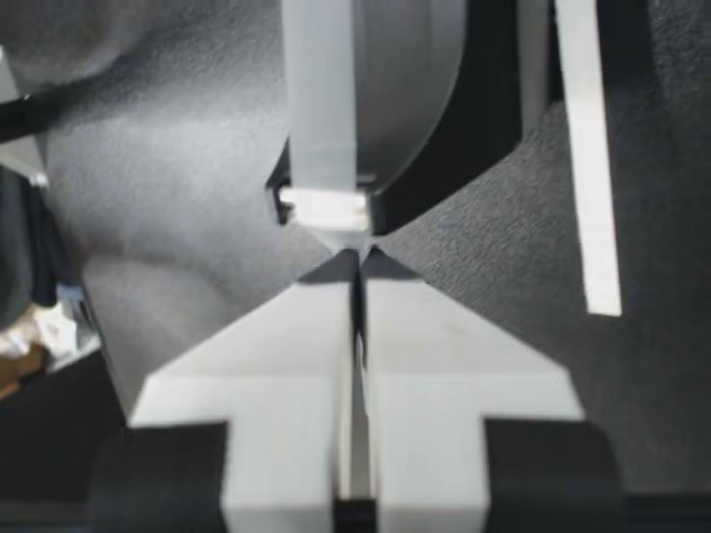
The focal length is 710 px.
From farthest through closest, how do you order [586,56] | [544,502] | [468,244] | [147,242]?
[147,242] > [468,244] > [586,56] > [544,502]

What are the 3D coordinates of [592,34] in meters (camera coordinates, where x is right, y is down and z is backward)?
(0.055, -0.056, -0.162)

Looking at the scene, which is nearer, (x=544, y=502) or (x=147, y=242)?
(x=544, y=502)

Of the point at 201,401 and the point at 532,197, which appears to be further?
the point at 532,197

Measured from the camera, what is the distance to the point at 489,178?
0.196 m

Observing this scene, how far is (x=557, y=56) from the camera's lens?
16.9 centimetres

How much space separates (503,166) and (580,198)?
0.023 metres

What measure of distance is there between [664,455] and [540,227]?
73 mm

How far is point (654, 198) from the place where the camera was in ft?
0.552

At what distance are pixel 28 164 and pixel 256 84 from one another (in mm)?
208

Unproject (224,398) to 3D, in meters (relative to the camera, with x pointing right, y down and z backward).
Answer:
(-0.012, 0.011, -0.064)

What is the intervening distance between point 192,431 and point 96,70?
0.283 m

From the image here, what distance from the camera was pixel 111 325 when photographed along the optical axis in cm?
41.5

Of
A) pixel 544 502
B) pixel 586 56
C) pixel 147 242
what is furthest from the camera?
pixel 147 242

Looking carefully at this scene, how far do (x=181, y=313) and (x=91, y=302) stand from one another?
0.323ft

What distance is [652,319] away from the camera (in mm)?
182

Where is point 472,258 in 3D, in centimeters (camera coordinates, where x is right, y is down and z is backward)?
(3.6, -0.6, -21.2)

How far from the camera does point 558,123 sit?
0.176 metres

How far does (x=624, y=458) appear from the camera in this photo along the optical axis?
0.674 ft

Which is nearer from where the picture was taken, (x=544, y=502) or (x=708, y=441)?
(x=544, y=502)

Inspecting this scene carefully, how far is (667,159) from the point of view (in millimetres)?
162

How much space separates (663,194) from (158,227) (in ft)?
0.754

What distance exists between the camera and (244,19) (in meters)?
0.234
